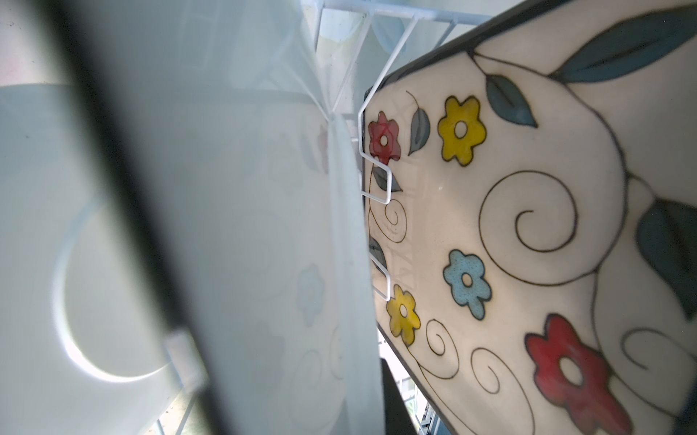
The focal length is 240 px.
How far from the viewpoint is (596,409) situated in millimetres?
90

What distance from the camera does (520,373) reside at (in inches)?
4.75

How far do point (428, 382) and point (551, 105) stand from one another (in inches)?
7.03

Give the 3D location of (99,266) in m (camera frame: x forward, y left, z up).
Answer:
(0.108, 0.113, -0.016)

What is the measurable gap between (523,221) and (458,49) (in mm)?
83

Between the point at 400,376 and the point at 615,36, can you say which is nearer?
the point at 615,36

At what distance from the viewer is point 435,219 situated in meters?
0.16

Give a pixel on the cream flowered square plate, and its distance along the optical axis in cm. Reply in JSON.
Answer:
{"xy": [528, 226], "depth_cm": 10.8}

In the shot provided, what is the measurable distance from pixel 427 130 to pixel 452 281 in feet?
0.30

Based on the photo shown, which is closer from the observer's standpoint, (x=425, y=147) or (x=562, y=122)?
(x=562, y=122)

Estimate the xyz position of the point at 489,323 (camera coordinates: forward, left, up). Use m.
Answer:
(0.135, -0.074, -0.049)

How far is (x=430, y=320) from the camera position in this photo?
18.3 cm

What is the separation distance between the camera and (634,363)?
77mm

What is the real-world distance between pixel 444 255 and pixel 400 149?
0.268 ft

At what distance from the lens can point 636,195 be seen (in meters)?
0.07

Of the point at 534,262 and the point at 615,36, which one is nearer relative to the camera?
the point at 615,36

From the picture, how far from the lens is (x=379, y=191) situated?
22.2 centimetres

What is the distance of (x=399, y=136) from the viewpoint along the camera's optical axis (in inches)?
7.31
